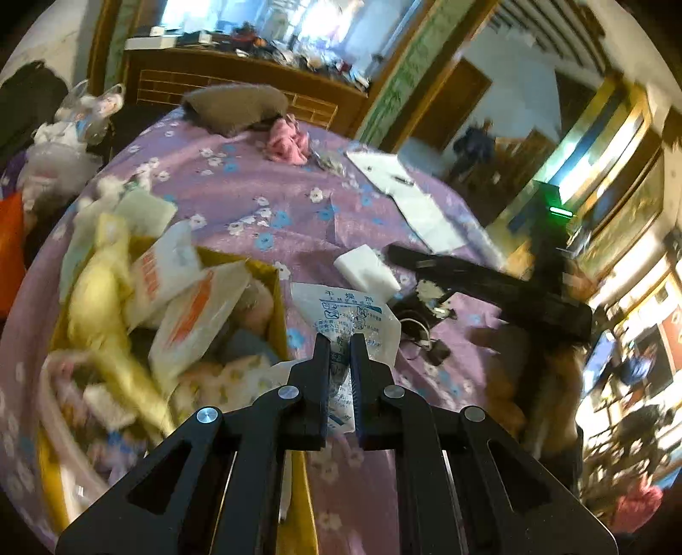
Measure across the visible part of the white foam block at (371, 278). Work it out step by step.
True size: about 7.9 cm
Endpoints: (348, 251), (389, 299)
Size in pixels = sqrt((389 - 348)^2 + (299 - 251)^2) = 63 px
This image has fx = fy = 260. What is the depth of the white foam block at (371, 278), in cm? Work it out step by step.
Depth = focal length * true size / size in pixels = 260 * 7.9 / 63 = 32.6 cm
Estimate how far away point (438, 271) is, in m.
0.154
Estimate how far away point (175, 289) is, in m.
0.154
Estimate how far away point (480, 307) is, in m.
0.436
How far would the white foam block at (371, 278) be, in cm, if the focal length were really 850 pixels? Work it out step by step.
Depth = focal length * true size / size in pixels = 850 * 7.9 / 63 = 106.6 cm
